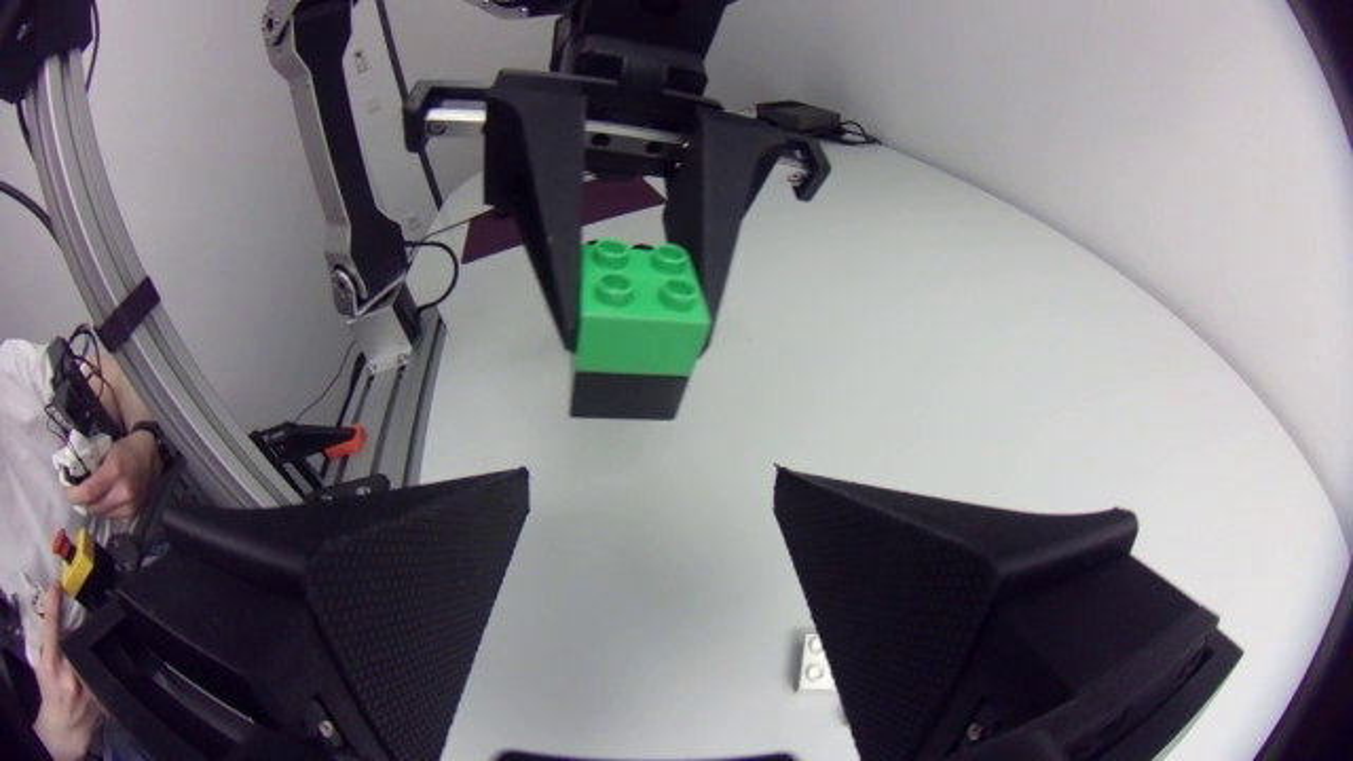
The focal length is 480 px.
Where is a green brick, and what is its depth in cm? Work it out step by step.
Location: (641, 305)
Endpoints: (580, 304), (707, 312)
Apparent size = sqrt((707 - 580)^2 + (312 - 304)^2) = 127 px
Real size: about 3.1 cm
Distance = focal length * real size / apparent size = 480 * 3.1 / 127 = 11.7 cm
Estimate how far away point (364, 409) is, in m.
0.397
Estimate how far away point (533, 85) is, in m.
0.135
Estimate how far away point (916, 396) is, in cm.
35.0
